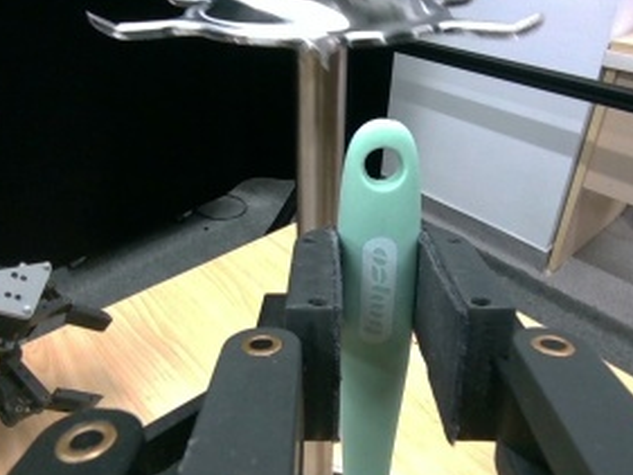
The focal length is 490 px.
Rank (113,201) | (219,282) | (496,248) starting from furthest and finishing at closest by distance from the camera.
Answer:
(496,248) → (113,201) → (219,282)

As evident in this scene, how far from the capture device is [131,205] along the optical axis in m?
1.682

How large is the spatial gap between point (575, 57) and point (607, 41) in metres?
0.089

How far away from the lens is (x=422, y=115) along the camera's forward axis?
5.875 feet

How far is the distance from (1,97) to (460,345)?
4.924 ft

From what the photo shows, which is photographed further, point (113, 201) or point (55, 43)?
point (113, 201)

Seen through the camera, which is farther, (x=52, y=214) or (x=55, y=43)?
(x=52, y=214)

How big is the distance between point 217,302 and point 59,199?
3.621 feet

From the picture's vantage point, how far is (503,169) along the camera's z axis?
1.626 metres

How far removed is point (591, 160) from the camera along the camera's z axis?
4.624 ft

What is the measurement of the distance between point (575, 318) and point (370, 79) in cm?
102.3

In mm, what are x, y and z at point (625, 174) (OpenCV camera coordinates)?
(876, -179, 1349)

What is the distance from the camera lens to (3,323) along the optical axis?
1.308 feet

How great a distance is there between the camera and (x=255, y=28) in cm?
13.1

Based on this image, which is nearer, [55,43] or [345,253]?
[345,253]

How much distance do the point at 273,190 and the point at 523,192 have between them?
1013 millimetres

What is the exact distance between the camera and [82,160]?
1.496 meters

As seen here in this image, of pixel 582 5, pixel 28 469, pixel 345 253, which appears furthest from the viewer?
pixel 582 5

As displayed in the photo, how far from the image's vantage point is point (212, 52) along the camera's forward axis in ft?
5.318

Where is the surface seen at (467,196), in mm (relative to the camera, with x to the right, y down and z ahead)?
(557, -150, 1784)

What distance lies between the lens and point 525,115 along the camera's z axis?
1489 mm

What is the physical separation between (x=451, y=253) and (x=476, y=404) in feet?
0.089

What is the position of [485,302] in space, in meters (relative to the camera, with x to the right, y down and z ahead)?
(0.026, 0.010, 0.074)
